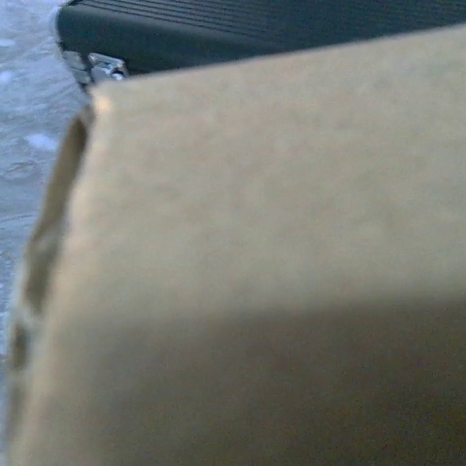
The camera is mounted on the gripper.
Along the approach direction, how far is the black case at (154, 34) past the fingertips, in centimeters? Something like 15.0 cm.
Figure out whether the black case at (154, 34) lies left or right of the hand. Pretty sure it's left.
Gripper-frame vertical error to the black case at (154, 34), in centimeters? You'd move 8.0 cm up.
